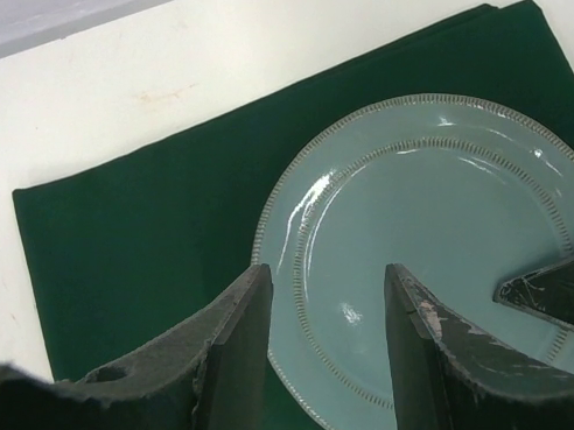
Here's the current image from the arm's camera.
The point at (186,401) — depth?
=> 6.4 cm
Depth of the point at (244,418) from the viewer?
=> 10.2 cm
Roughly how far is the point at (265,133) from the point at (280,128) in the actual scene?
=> 1.3 cm
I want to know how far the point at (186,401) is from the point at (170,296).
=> 34.7 cm
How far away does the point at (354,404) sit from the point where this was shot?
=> 34.1 cm
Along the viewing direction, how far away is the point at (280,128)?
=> 41.2 cm
